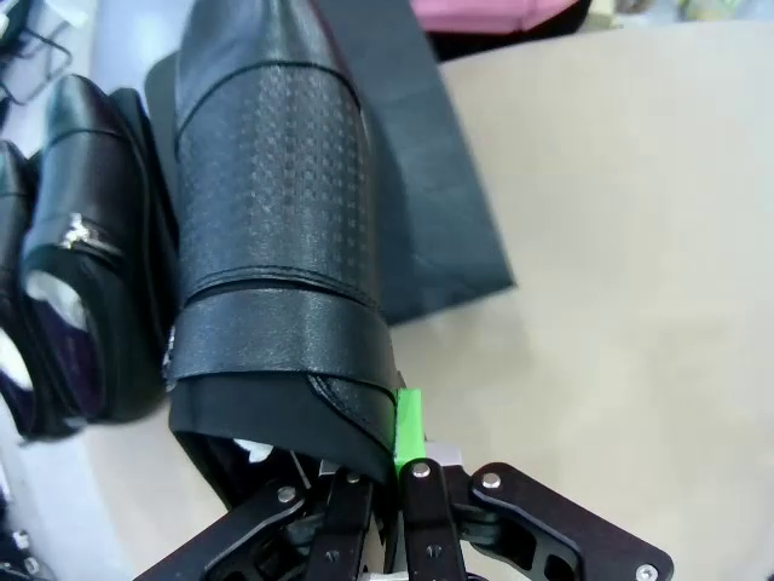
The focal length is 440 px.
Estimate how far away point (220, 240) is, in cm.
11.1
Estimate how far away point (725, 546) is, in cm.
28.4
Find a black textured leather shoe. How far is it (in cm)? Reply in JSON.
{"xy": [283, 363], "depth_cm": 10.1}
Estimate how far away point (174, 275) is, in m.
0.303
